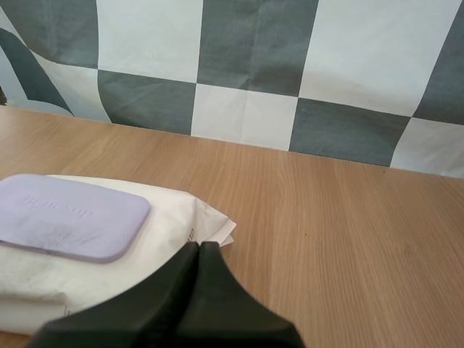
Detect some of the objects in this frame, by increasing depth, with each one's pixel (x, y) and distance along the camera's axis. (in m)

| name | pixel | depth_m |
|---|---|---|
| white plastic package | [36, 289] | 0.156 |
| purple soap bar | [80, 220] | 0.182 |
| checkered cloth | [378, 82] | 0.373 |

